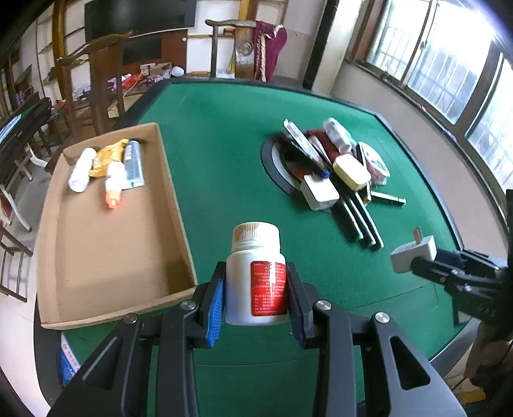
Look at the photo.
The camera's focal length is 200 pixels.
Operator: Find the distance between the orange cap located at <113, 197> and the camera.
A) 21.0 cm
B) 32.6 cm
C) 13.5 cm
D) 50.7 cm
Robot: A
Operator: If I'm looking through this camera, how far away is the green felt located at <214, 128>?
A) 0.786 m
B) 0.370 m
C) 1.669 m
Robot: B
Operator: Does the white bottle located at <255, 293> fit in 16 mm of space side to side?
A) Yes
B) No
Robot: B
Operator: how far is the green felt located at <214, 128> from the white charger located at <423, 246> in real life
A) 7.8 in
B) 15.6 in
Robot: B
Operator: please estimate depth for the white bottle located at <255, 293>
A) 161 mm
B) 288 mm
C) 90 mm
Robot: C
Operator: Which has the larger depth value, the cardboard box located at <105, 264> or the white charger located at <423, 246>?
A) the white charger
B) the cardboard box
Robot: B
